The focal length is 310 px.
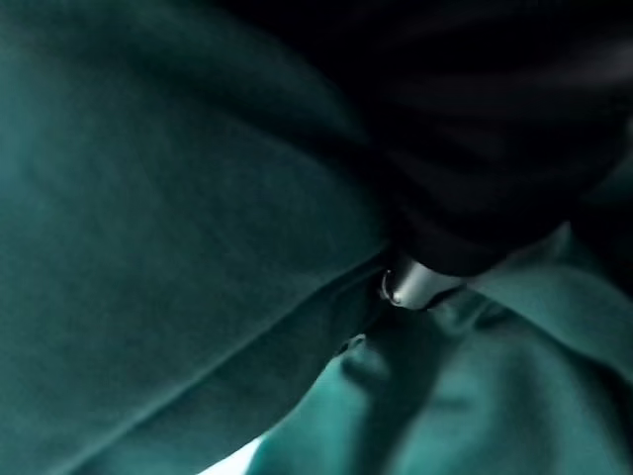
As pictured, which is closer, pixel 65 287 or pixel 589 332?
pixel 65 287

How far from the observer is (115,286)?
0.067 meters

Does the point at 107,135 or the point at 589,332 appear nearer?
the point at 107,135

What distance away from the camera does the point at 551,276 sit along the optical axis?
9.4cm

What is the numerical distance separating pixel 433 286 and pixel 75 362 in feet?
0.300

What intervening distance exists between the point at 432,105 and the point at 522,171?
2.5 cm

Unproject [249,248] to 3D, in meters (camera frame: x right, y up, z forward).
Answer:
(-0.019, 0.002, 0.082)

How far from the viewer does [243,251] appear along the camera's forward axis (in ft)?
0.266

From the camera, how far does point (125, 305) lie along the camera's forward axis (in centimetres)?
6.8

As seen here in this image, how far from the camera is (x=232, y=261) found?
79 mm

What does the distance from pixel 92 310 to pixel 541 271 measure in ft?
0.382

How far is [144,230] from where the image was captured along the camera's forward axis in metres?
0.068

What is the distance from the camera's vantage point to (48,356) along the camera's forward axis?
6.3cm

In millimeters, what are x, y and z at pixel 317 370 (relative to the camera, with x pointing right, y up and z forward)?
(-2, -34, 92)

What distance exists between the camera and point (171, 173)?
68 millimetres

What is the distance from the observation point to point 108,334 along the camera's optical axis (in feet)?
0.221

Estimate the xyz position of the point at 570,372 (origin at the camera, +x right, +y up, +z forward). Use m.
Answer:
(0.076, -0.036, 0.097)

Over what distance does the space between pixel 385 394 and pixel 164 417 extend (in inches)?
3.01

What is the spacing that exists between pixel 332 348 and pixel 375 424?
0.048 metres

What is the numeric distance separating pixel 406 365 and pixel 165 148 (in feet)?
0.339

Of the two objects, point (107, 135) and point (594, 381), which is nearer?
point (107, 135)
